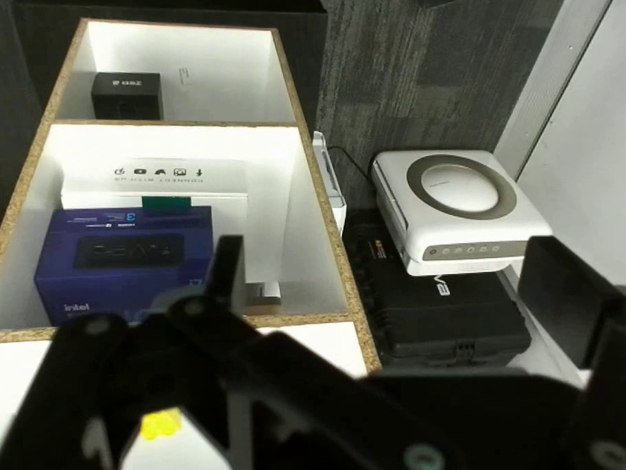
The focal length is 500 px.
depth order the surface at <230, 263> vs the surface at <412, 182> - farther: The surface at <412, 182>
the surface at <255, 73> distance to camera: 0.901 m
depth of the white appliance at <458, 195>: 1.591 m
